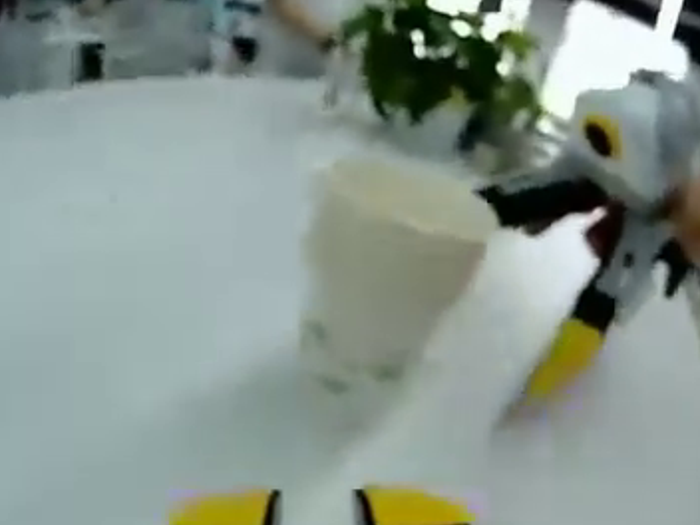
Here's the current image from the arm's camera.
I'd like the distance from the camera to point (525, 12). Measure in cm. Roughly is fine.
458

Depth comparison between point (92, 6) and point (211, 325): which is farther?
point (92, 6)

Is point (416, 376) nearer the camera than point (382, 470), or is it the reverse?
point (382, 470)

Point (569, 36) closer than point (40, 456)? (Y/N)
N

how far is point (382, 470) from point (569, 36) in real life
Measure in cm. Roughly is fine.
589

